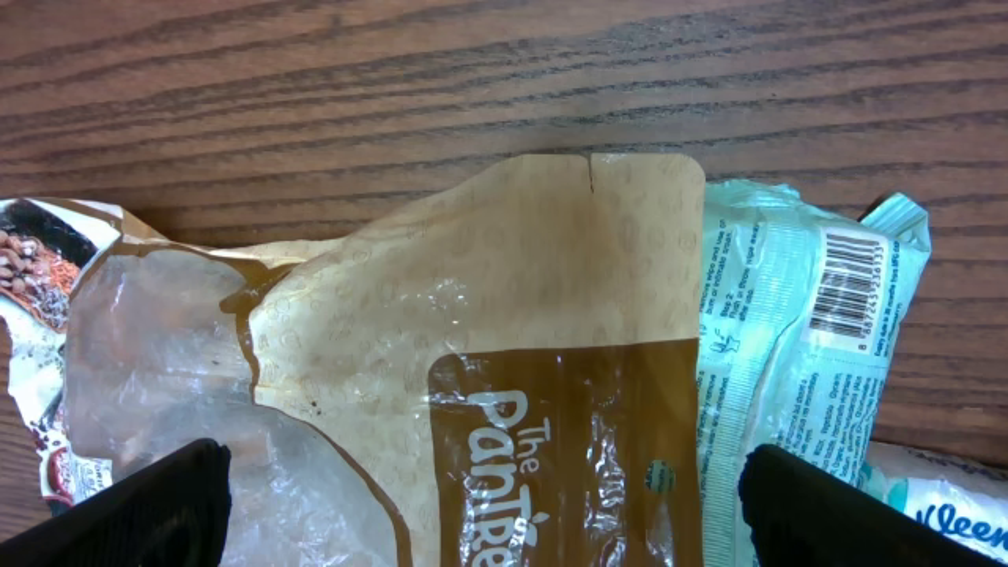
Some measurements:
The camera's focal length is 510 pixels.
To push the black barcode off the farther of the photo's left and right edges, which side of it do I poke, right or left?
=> right
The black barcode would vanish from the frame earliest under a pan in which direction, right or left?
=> left
